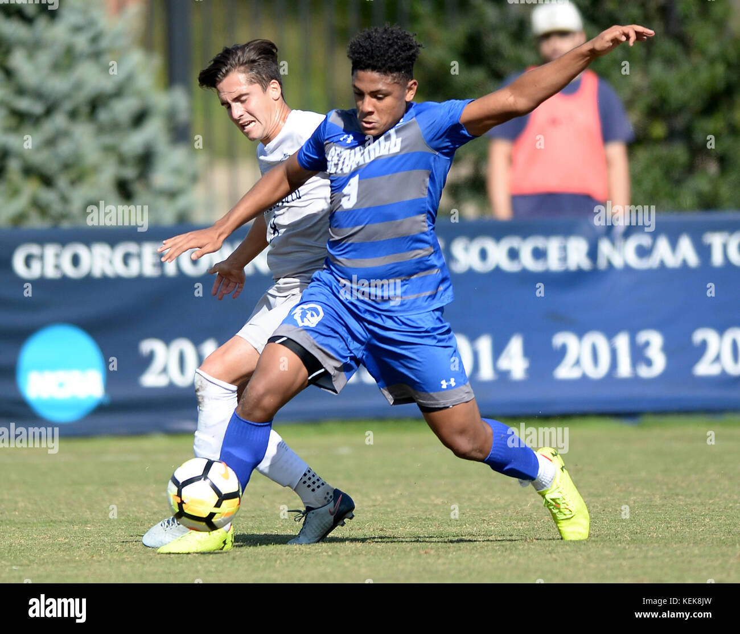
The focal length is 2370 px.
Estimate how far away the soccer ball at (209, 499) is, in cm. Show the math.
Opposite edges: (167, 493), (241, 493)
Real span ≈ 28.0 cm
Span in the image = 241 - 167 = 74 px
Distance from the camera = focal length * real span / span in the image = 2370 * 28.0 / 74 = 896.8 cm
